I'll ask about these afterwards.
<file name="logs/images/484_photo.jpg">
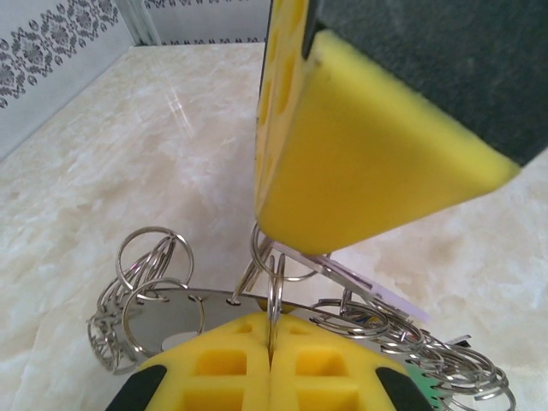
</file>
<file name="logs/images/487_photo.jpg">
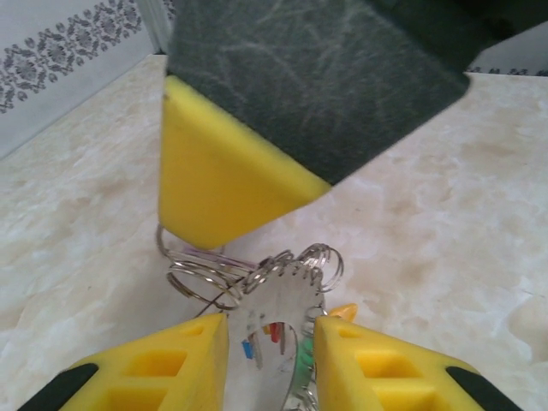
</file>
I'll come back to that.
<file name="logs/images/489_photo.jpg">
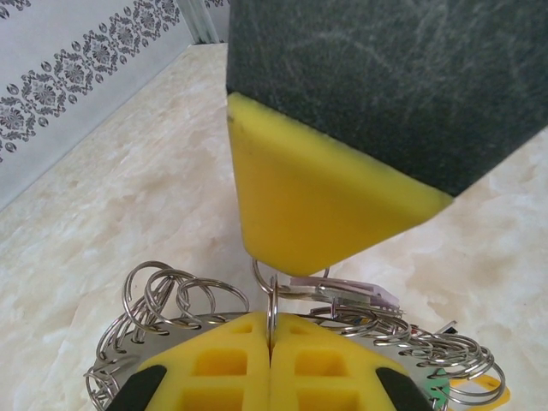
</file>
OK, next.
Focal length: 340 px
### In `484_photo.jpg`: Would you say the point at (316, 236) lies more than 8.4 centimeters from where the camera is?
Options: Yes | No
No

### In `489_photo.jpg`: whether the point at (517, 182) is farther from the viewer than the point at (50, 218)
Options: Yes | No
No

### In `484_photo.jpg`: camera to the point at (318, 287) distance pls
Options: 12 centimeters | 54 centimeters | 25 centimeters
25 centimeters

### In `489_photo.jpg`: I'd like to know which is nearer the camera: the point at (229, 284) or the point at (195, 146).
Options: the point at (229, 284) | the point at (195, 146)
the point at (229, 284)

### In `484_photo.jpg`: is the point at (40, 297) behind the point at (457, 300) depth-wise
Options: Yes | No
Yes

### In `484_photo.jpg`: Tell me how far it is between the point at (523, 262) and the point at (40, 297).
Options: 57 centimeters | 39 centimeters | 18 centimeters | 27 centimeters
39 centimeters

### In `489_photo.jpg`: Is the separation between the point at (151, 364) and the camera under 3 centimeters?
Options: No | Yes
No

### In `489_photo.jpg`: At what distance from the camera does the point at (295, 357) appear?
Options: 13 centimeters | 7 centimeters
7 centimeters

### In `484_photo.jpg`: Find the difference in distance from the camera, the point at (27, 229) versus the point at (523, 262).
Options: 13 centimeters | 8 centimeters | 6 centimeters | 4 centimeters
13 centimeters

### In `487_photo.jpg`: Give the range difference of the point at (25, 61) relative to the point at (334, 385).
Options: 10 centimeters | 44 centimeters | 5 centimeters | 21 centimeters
44 centimeters

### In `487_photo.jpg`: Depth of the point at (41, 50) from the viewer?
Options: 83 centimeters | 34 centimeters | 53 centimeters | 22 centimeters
53 centimeters

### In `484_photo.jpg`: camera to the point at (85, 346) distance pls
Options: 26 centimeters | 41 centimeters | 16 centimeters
26 centimeters

